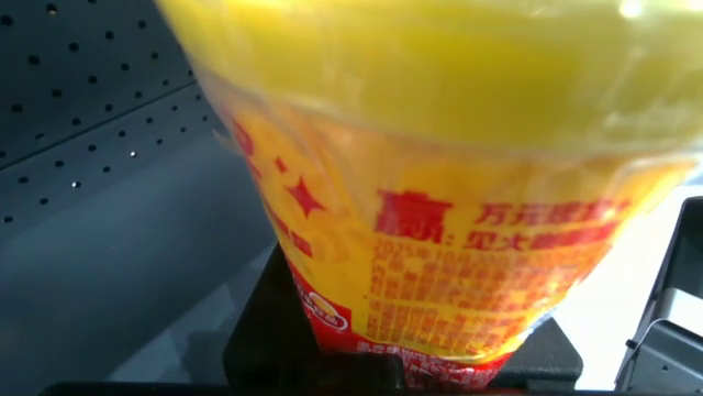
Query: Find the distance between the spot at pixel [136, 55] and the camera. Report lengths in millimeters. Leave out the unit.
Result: 276
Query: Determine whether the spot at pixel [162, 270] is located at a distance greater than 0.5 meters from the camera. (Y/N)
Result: N
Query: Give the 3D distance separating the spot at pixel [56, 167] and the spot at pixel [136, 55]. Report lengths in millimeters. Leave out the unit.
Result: 106
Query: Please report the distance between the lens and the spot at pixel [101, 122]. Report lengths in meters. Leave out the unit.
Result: 0.282
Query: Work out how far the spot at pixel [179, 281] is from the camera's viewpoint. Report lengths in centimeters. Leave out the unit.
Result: 25.2
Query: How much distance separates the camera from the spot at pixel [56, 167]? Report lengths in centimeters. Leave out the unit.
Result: 27.0
